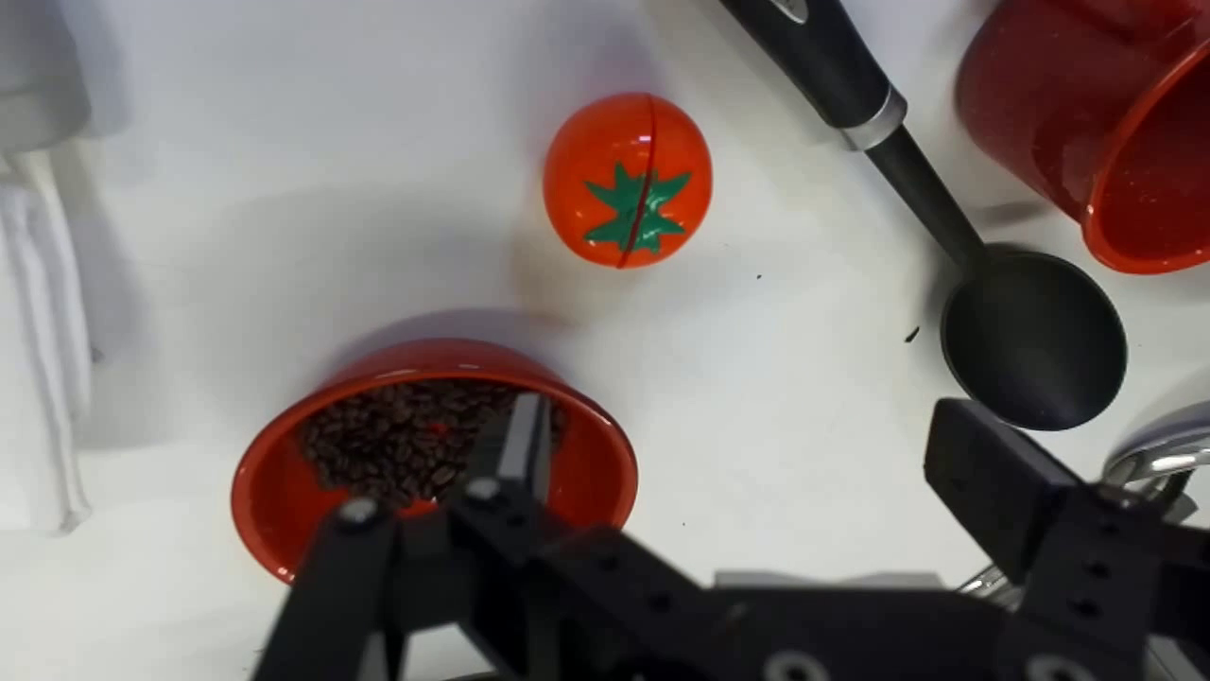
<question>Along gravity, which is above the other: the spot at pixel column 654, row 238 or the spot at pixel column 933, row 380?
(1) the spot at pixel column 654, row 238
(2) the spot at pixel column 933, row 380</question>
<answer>(1)</answer>
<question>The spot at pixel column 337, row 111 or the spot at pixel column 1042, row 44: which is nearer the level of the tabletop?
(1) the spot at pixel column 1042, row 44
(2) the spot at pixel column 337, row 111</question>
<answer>(2)</answer>
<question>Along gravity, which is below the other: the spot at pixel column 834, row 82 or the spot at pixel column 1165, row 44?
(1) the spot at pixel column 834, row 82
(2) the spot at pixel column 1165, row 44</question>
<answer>(1)</answer>
